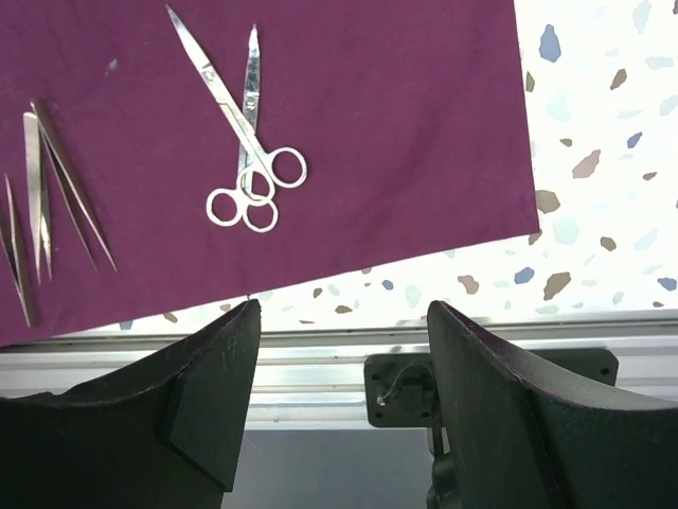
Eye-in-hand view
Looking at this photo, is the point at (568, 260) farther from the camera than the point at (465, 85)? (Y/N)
Y
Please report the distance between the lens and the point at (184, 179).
Roughly 304 mm.
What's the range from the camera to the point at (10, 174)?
About 314 mm.
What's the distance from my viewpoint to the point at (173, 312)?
It's roughly 349 mm from the lens.
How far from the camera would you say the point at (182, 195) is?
Somewhere near 309 mm.
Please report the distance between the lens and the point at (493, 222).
Depth: 294 mm.
